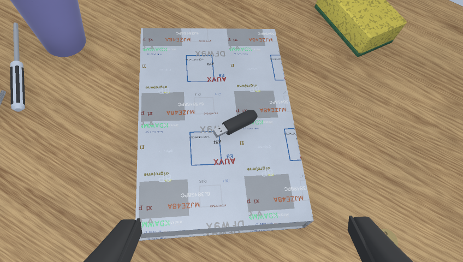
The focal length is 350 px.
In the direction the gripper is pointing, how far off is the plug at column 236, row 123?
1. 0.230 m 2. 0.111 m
1
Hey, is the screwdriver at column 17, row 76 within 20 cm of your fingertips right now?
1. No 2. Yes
1
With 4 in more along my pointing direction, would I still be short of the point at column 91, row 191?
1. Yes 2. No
1
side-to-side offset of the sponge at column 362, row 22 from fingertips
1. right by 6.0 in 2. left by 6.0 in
1
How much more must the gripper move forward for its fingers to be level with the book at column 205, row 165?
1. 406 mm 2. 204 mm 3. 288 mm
2
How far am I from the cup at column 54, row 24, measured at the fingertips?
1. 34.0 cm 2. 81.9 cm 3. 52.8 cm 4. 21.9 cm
1
